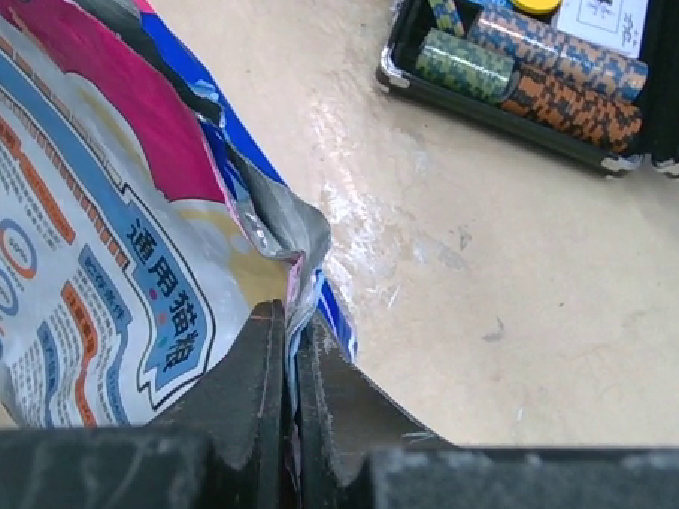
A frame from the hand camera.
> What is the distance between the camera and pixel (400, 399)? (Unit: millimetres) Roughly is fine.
about 435 mm
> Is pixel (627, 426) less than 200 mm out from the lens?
no
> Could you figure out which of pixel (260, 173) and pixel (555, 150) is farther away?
pixel (555, 150)
